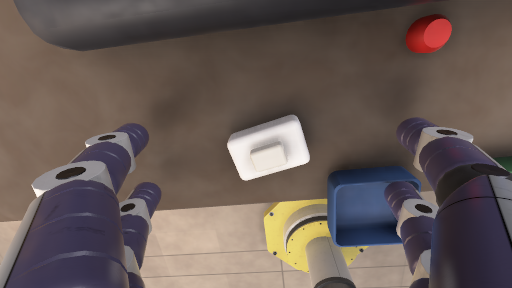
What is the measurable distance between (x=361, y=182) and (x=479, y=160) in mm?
107

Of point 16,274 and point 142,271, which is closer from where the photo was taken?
point 16,274

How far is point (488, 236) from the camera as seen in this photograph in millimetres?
63

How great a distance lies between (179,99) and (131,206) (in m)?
0.104

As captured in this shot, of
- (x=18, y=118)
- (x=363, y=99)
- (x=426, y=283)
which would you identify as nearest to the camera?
(x=426, y=283)

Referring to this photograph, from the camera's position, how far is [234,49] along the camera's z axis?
19.8cm

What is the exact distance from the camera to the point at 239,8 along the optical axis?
141 millimetres

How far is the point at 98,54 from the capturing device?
0.670 feet

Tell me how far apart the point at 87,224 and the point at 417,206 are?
200 millimetres

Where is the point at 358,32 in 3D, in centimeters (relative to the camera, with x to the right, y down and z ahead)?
(8.6, -9.4, 18.8)

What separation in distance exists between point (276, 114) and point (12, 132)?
0.280 m

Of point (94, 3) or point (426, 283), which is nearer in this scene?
point (426, 283)

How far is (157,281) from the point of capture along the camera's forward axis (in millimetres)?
1474

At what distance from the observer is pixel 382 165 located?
234 millimetres

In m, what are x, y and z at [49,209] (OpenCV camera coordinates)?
(-0.074, 0.023, 0.080)

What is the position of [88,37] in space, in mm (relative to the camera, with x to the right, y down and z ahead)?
(-115, -73, 154)

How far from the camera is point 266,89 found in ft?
0.687

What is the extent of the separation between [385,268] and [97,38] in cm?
169.3

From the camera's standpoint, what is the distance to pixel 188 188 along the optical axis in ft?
0.837

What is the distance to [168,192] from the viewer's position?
10.17 inches

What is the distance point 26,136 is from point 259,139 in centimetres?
25.2

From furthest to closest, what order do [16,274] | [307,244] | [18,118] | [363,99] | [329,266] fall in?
[307,244] > [329,266] > [18,118] > [363,99] > [16,274]
